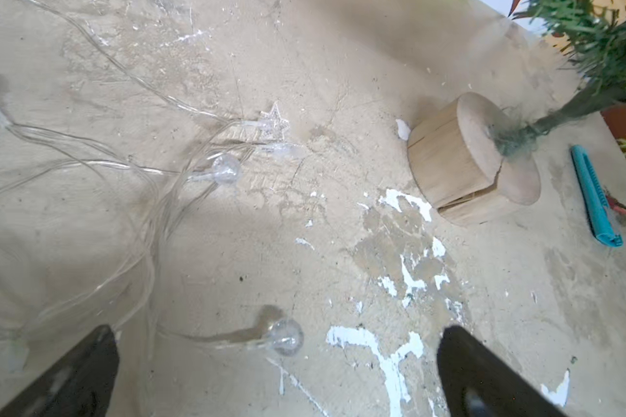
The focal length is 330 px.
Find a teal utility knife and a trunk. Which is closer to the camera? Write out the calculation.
Teal utility knife: pixel (595, 203), depth ≈ 39.7 cm
Trunk: pixel (589, 101), depth ≈ 20.6 cm
Compare the depths: 20.6 < 39.7
Closer: trunk
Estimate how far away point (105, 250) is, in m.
0.15
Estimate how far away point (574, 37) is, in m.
0.18
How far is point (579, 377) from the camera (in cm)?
26.4
